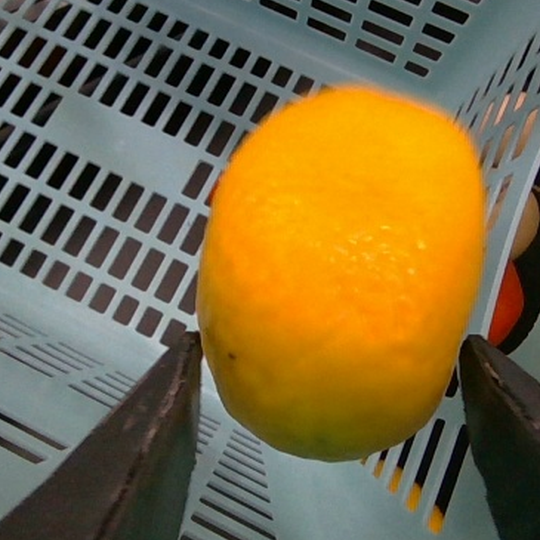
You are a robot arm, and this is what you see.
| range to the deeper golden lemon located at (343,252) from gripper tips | 2.2 cm |
